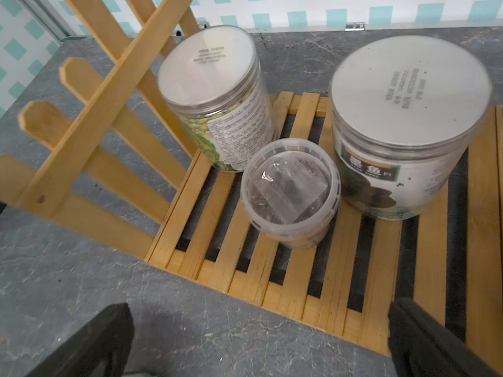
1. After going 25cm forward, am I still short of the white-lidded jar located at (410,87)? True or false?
false
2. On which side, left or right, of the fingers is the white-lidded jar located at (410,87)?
right
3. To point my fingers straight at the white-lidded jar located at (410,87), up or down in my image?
up
